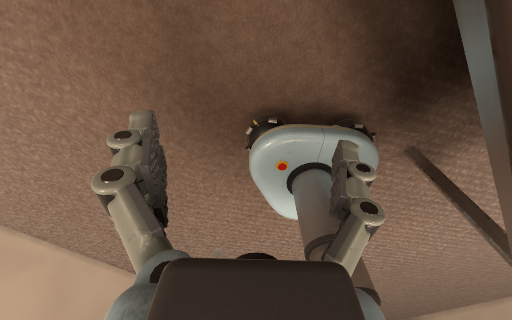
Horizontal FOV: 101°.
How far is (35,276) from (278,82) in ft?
6.637

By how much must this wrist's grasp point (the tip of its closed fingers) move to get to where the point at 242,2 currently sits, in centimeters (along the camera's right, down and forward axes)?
(-4.1, -51.4, 55.6)

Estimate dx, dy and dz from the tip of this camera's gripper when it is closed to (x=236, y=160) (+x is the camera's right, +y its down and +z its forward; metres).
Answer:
(-0.099, 0.013, 0.965)

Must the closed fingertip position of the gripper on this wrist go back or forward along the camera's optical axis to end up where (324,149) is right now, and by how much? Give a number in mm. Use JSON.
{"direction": "forward", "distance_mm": 609}

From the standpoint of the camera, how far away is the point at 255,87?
0.875m

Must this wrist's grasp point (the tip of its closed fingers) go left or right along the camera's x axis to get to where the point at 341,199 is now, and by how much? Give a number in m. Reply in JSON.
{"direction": "right", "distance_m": 0.045}

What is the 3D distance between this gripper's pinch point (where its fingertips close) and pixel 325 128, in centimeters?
67.1

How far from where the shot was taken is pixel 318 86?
0.875 meters

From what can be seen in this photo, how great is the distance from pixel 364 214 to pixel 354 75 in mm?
910

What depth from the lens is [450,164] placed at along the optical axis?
1139 millimetres

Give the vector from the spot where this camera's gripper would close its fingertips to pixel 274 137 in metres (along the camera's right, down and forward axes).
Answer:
(0.069, -0.069, 0.593)

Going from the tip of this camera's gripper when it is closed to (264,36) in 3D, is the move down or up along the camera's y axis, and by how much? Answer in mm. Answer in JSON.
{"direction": "up", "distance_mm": 437}

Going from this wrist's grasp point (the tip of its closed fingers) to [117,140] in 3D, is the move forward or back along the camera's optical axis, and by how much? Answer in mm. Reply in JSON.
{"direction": "back", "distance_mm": 46}

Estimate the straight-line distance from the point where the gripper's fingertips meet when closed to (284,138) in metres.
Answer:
0.595

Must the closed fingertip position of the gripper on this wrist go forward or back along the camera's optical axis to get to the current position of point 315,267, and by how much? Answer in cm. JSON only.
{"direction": "back", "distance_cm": 11.0}

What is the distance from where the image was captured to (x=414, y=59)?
814 mm

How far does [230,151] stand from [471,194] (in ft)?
4.869

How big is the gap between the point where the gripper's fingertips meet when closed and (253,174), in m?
0.687

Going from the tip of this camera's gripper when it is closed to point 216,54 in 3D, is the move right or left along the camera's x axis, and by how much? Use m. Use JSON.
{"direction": "left", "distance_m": 0.145}

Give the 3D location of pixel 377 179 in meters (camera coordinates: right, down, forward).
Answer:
(0.694, 0.111, 1.204)
